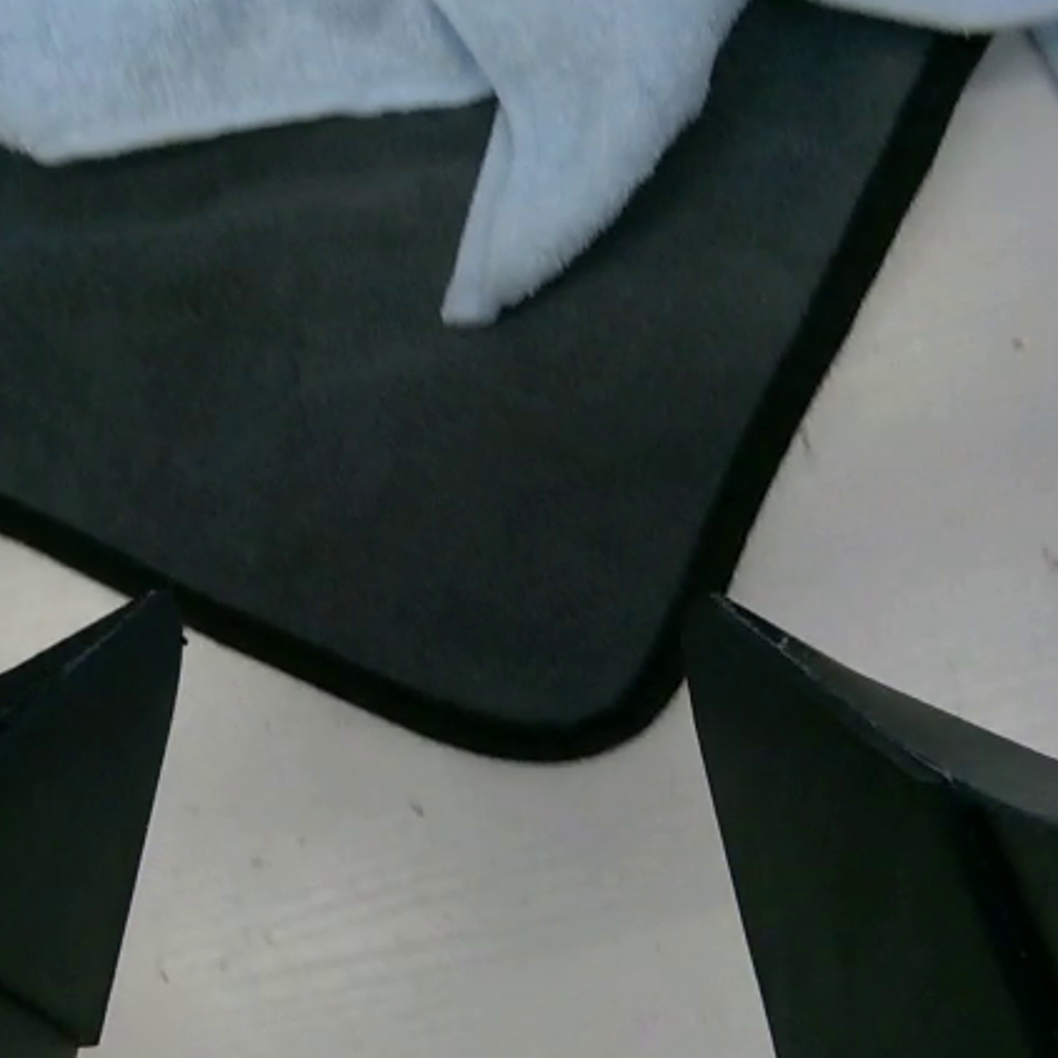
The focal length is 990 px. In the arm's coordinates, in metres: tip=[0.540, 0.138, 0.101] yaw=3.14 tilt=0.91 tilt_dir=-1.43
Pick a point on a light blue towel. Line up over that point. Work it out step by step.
Light blue towel: at (96, 18)
Where the gripper would land: (497, 589)
Gap right in the image ≈ -0.085 m
Gap up in the image ≈ 0.126 m
Image right, in the arm's axes = (cos(yaw), sin(yaw)) = (cos(3.14), sin(3.14)) = (-1.000, 0.002)
Image up, in the arm's axes = (-sin(yaw), cos(yaw)) = (-0.002, -1.000)
Move = gap right × image right + gap up × image up = -0.085 × (-1.000, 0.002) + 0.126 × (-0.002, -1.000) = (0.085, -0.126) m
Goal = tip + move = (0.540, 0.138) + (0.085, -0.126) = (0.625, 0.012) m
Length of the move = √(0.085² + (-0.126)²) = 0.152 m
Lined up already (within 0.02 m)? 0.152 ≥ 0.02, so no
